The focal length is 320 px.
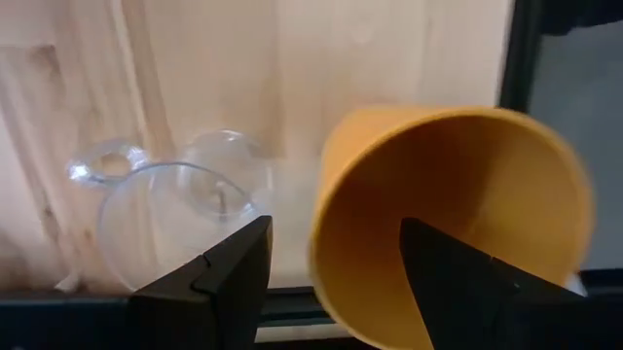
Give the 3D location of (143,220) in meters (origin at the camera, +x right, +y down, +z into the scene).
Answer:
(-0.120, 0.030, 0.221)

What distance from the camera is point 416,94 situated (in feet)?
0.67

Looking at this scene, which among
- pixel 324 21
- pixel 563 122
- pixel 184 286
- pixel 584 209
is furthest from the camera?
pixel 563 122

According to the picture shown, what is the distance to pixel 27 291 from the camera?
0.23 meters

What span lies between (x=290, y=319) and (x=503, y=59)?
0.24m

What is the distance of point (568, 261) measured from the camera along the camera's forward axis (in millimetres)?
99

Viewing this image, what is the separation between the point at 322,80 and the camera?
0.20 meters

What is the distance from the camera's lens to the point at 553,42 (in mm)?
199

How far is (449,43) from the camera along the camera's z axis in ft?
0.64

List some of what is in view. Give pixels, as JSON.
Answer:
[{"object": "yellow cup", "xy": [448, 214]}, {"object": "clear glass mug", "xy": [175, 210]}]

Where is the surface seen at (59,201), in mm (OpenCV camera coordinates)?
(-174, 17, 213)

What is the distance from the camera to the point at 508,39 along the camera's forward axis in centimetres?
19.6

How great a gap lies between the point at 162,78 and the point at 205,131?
0.04m

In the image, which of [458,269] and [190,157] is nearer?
[458,269]

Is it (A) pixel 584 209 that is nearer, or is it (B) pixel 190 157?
(A) pixel 584 209

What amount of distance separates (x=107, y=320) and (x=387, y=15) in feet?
0.67

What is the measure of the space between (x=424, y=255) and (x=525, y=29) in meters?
0.18

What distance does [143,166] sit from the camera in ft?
0.68
